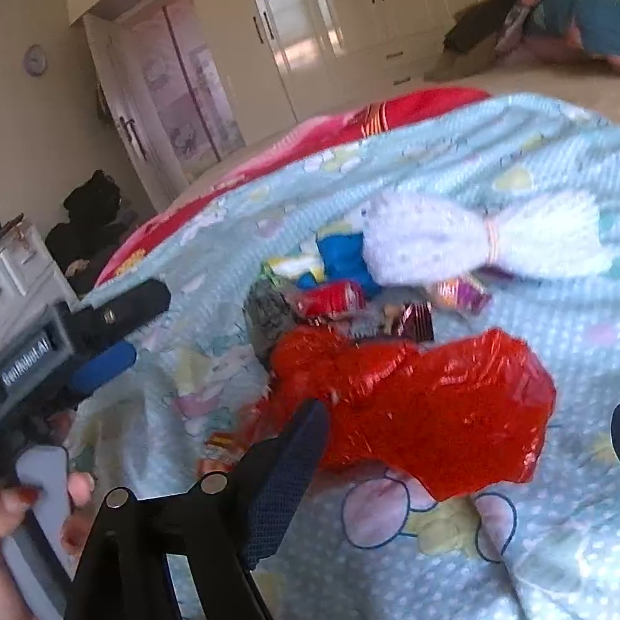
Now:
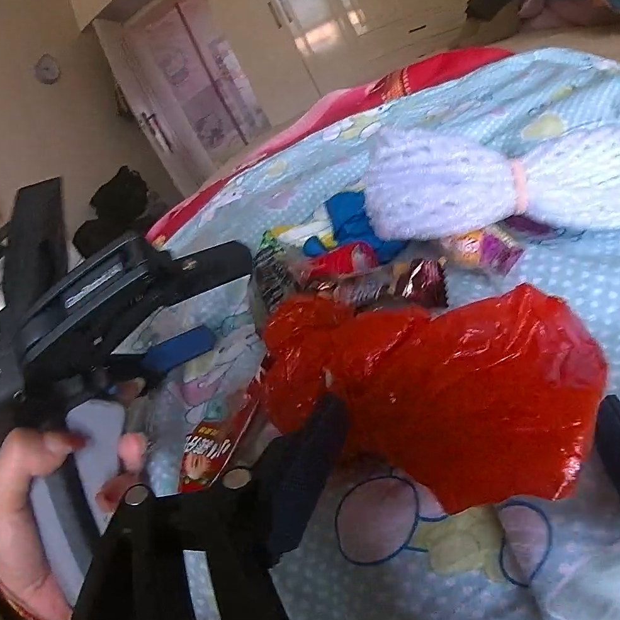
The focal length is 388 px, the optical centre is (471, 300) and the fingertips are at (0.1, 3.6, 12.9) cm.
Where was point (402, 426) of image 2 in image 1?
[397, 437]
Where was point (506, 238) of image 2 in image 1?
[478, 285]
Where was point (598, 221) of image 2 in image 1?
[556, 271]
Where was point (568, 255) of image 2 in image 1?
[529, 300]
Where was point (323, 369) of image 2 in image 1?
[329, 390]
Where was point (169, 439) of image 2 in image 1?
[170, 448]
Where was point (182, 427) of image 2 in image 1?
[184, 437]
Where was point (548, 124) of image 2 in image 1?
[517, 177]
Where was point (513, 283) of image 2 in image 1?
[484, 323]
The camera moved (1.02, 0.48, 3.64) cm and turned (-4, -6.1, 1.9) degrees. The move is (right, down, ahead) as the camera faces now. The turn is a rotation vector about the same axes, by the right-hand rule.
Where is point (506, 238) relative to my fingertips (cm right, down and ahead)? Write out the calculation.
Same point in image 1: (478, 285)
Lens distortion: small
Without the rotation = (478, 285) rotated by (4, 6.1, -1.9) degrees = (519, 257)
Shift in y = 257 - 238 = 19 px
Pixels from centre = 257 - 300 = -43 px
Depth = (focal length · move down - pixels from centre · move ahead) / shift = (388 · 0.48 - (-43) · 3.64) / 19 = (186.24 - (-156.52)) / 19 = 342.76 / 19 = 18.0 cm
Right of the camera = (x - centre x) · depth / focal length = (506 - 471) · 18.0 / 388 = 1.6 cm
Down from the camera = (y - centre y) · depth / focal length = (238 - 300) · 18.0 / 388 = -2.9 cm
Offset = (right, down, depth) - fingertips = (1.6, -2.9, 18.0) - (0.1, 3.6, 12.9) = (1.5, -6.5, 5.1) cm
Would the fingertips close on that exact spot? no
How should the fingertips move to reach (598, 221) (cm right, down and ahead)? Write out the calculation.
Same point in image 1: (556, 271)
Lens distortion: too large to triangulate
Depth by eye ≈ 18.3 cm
Right of the camera ≈ 6.3 cm
Down from the camera ≈ -4.0 cm
Offset = (right, down, depth) - fingertips = (6.3, -4.0, 18.3) - (0.1, 3.6, 12.9) = (6.2, -7.6, 5.4) cm
Would the fingertips close on that exact spot? no
